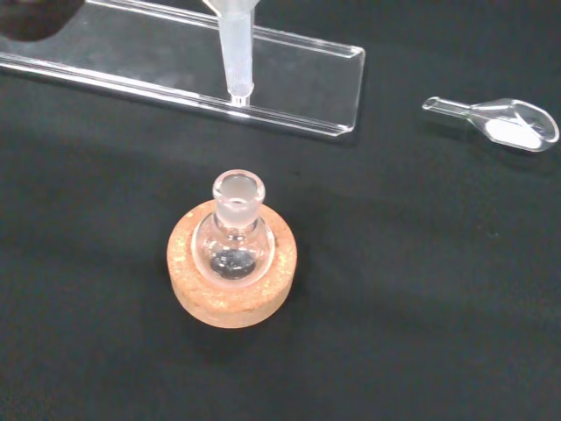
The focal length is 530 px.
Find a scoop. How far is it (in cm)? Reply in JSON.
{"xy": [500, 123], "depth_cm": 42.1}
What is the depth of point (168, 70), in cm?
42.3
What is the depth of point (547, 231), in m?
0.386
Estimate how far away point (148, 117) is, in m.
0.400
